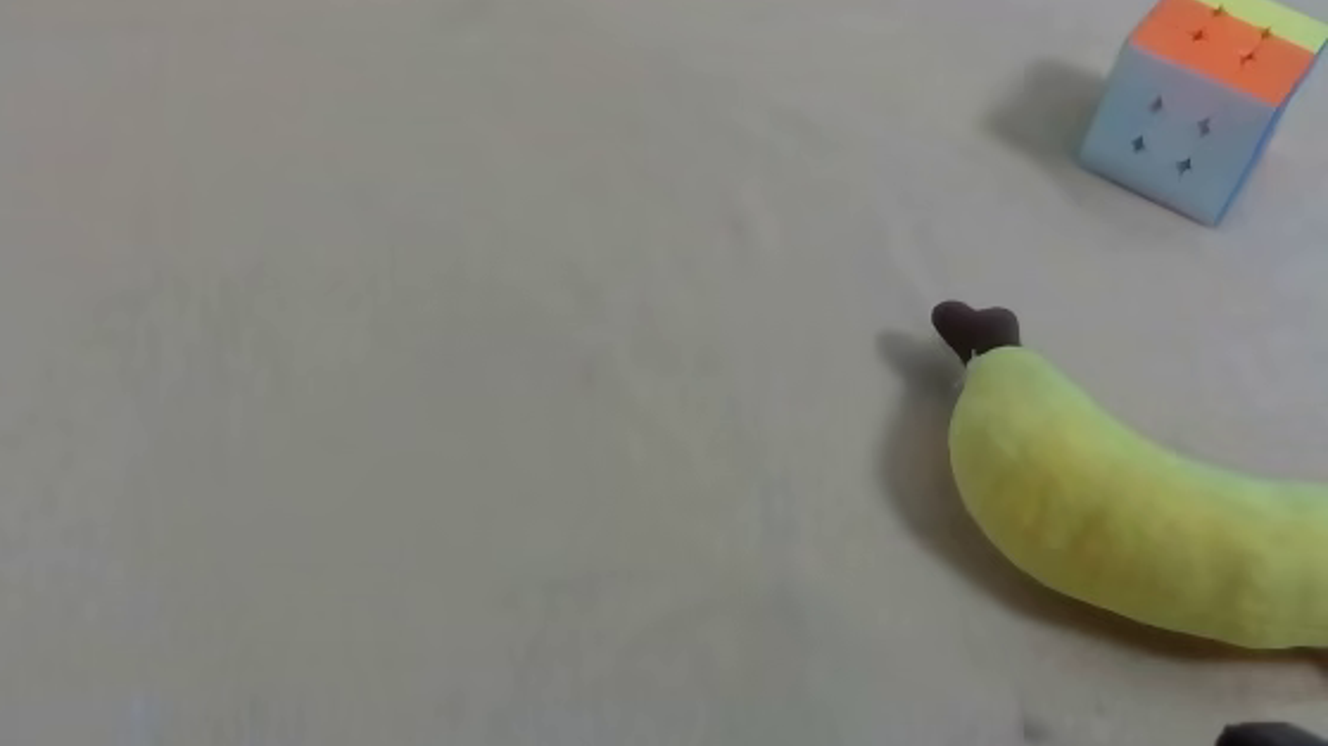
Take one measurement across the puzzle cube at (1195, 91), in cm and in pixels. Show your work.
Actual span ~ 5.6 cm
Endpoints: (1118, 53), (1271, 129)
Apparent span = sqrt((1271 - 1118)**2 + (129 - 53)**2) = 171 px
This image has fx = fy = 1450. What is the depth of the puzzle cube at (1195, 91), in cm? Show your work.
Distance from the camera = focal length * actual span / apparent span = 1450 * 5.6 / 171 = 47.5 cm
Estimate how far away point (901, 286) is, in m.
0.503
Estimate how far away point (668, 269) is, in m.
0.502
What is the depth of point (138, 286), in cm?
48.6
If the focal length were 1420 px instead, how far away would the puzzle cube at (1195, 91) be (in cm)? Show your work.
Distance from the camera = focal length * actual span / apparent span = 1420 * 5.6 / 171 = 46.5 cm
